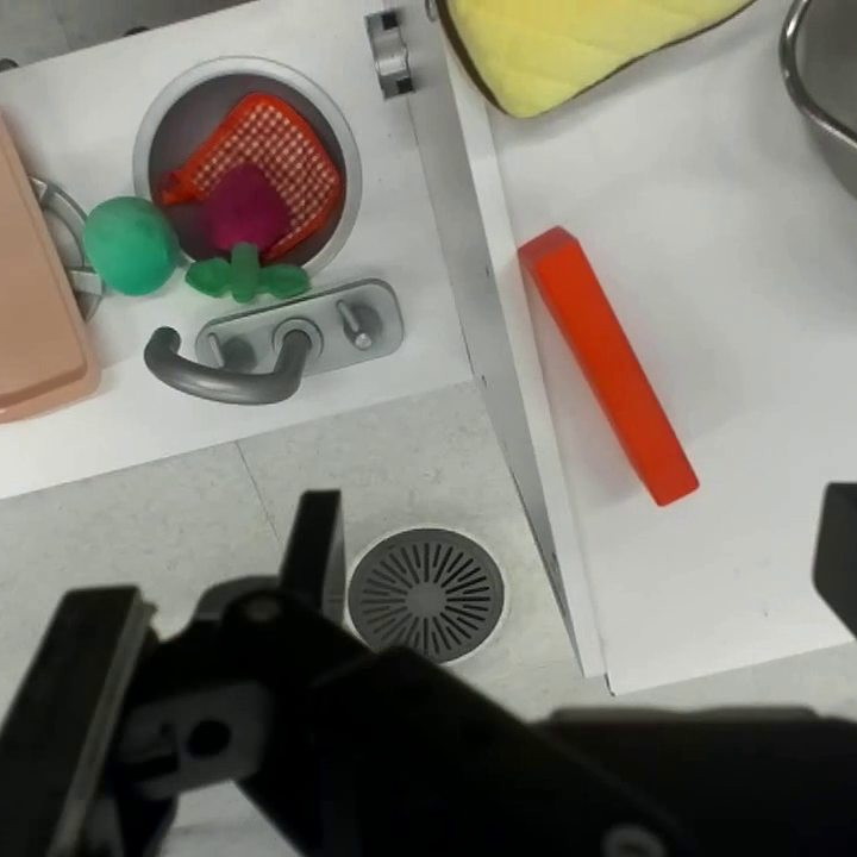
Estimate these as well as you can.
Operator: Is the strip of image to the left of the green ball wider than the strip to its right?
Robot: no
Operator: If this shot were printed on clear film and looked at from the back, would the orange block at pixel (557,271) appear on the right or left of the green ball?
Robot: left
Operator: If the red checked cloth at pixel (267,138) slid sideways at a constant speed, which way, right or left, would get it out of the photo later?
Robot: right
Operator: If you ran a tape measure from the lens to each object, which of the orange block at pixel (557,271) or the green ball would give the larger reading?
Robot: the green ball
